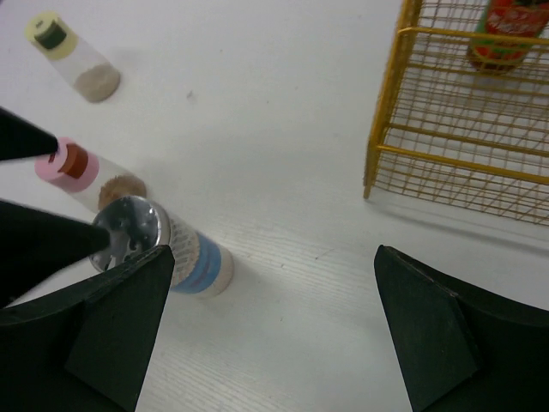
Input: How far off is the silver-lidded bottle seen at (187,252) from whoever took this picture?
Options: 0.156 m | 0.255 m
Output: 0.255 m
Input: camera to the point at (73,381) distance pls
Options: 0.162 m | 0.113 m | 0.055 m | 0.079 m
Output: 0.079 m
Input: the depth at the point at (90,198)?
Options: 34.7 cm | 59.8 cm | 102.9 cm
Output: 34.7 cm
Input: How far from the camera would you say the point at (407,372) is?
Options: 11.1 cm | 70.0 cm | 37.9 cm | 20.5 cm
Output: 11.1 cm
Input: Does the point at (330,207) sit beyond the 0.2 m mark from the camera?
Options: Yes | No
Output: Yes
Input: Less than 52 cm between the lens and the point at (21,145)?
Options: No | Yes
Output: Yes
